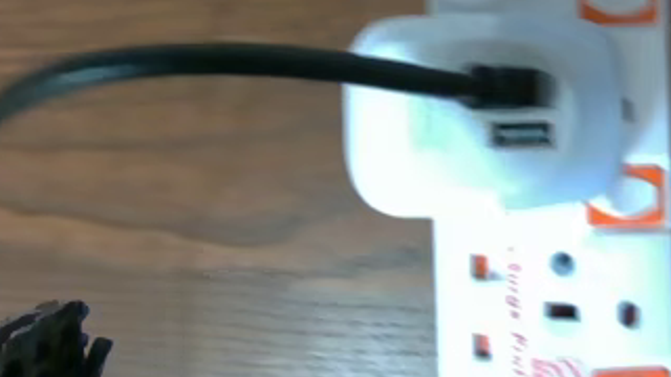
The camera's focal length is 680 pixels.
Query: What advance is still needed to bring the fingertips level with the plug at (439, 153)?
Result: The plug at (439, 153): 0.070 m.
